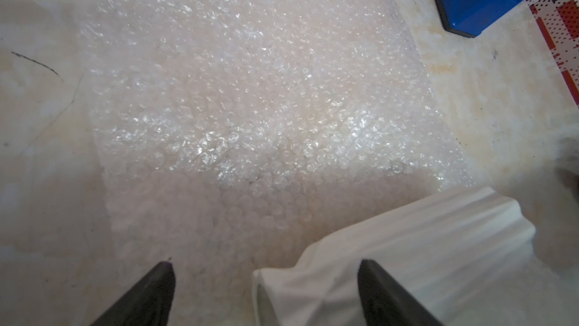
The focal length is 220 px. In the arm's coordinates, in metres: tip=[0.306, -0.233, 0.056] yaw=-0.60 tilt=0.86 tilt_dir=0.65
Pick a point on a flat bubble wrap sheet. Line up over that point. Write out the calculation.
Flat bubble wrap sheet: at (254, 88)
Spot straight below the gripper: (239, 259)
Offset right in the picture ≈ 0.005 m
Offset up in the picture ≈ 0.109 m
Picture right, in the arm's axes = (cos(yaw), sin(yaw)) = (cos(-0.60), sin(-0.60)) = (0.825, -0.565)
Picture up, in the arm's axes = (-sin(yaw), cos(yaw)) = (0.565, 0.825)
Move = offset right × picture right + offset up × picture up = 0.005 × (0.825, -0.565) + 0.109 × (0.565, 0.825) = (0.066, 0.087) m
New position = tip + move = (0.306, -0.233) + (0.066, 0.087) = (0.372, -0.146) m
Distance to move = √(0.066² + 0.087²) = 0.109 m
Lined up to begin with (within 0.02 m)? 0.109 ≥ 0.02, so no
